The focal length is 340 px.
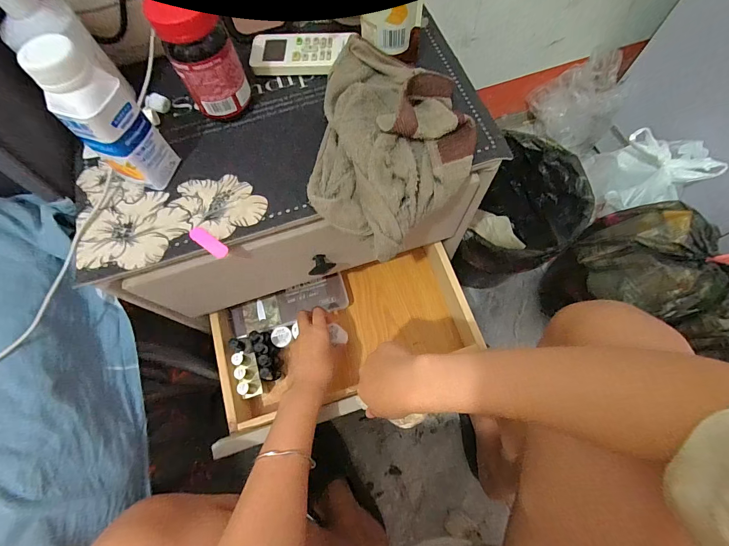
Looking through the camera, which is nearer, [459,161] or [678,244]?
[459,161]

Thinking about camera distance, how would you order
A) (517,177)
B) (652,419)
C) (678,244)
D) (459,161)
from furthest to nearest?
(517,177)
(678,244)
(459,161)
(652,419)

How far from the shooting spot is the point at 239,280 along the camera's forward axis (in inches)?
20.40

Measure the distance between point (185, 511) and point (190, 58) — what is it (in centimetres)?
42.0

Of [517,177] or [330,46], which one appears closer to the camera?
[330,46]

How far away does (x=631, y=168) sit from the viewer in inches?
25.66

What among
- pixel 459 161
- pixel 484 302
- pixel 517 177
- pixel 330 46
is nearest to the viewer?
pixel 459 161

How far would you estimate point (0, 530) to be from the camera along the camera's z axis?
0.948 ft

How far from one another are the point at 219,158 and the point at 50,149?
171mm

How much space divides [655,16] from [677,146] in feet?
1.01

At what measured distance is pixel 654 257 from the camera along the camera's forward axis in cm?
53.4

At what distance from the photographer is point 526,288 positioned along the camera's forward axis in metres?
0.77

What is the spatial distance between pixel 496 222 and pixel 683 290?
0.34 m

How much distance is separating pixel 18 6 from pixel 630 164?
0.89 meters

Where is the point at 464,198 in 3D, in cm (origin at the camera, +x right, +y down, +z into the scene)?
(12.0, -9.0, 40.9)

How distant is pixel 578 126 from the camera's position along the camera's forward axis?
817 millimetres

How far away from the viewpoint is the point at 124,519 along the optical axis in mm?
287

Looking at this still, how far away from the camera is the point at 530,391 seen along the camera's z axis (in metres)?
0.26

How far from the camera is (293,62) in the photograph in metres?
0.41

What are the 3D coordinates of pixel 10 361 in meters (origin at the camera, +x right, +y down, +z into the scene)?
(-0.342, 0.086, 0.330)

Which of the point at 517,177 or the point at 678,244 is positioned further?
the point at 517,177

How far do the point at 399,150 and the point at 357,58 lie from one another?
157 mm

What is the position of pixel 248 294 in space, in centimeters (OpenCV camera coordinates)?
(-18.2, 3.3, 53.5)
